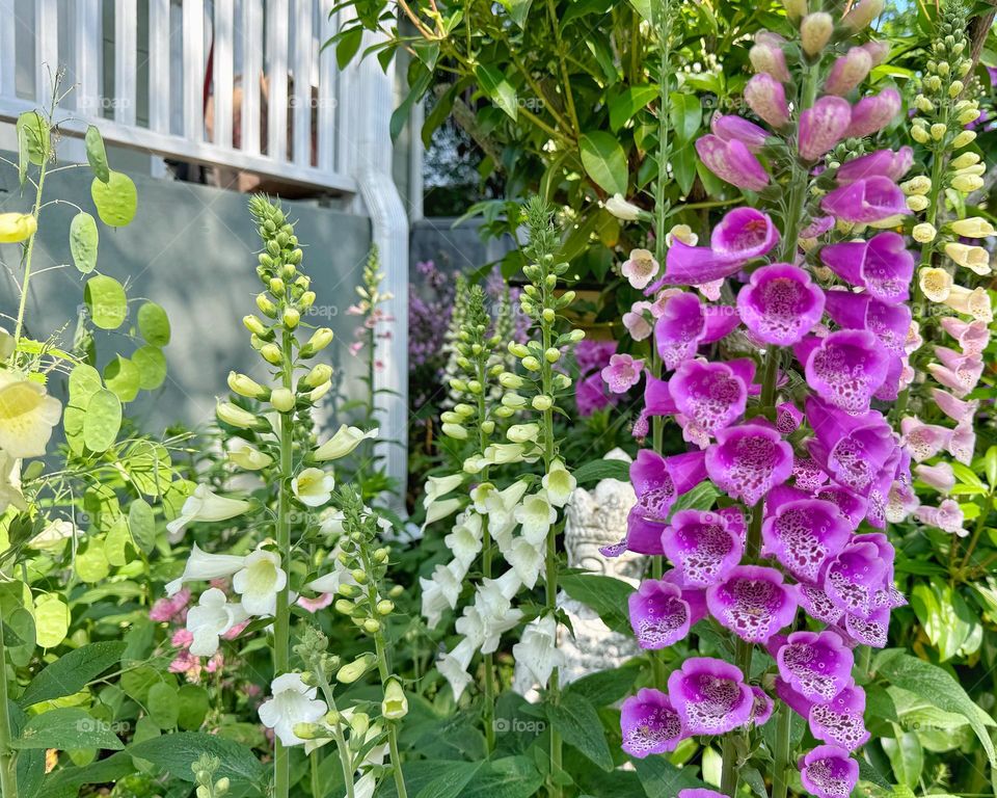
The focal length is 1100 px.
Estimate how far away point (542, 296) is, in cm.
102.3
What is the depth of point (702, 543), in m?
0.776
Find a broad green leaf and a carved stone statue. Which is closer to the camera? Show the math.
Broad green leaf: at (192, 750), depth ≈ 91.2 cm
Carved stone statue: at (586, 555), depth ≈ 165.7 cm
Compare the depths: 91.2 < 165.7
Closer: broad green leaf
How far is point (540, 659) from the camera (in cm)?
101.8
